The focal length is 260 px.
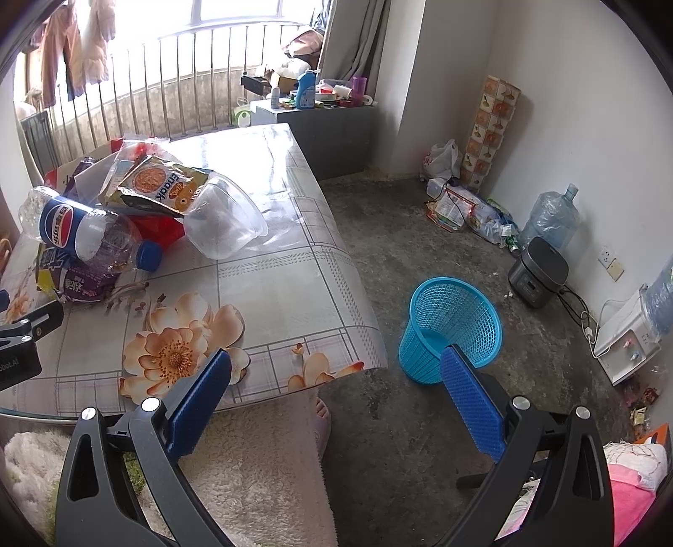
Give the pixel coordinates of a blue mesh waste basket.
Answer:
[452,328]

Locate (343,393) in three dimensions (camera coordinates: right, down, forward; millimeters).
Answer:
(24, 310, 645)

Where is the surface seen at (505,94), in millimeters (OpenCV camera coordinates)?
(914, -973, 880)

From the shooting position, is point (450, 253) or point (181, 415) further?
point (450, 253)

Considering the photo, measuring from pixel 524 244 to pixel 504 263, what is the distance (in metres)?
0.210

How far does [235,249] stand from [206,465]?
0.677 feet

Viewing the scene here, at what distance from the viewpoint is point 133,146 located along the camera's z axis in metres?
0.257

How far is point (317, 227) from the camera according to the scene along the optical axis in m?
0.305

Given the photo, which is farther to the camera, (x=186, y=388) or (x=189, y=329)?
(x=189, y=329)

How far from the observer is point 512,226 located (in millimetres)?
1142

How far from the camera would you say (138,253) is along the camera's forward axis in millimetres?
206

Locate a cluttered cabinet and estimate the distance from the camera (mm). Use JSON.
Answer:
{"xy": [320, 118], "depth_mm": 1051}

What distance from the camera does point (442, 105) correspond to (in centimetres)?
115.7

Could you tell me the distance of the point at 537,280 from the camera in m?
0.806

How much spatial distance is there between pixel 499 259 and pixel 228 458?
4.326 ft

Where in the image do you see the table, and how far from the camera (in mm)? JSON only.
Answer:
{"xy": [274, 261], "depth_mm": 257}

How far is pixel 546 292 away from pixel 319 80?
1589mm

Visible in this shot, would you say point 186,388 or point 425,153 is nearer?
point 186,388

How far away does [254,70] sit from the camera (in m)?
1.698

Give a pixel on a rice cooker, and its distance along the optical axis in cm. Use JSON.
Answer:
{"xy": [539, 272], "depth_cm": 78.9}

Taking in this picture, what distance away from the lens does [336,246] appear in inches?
11.75
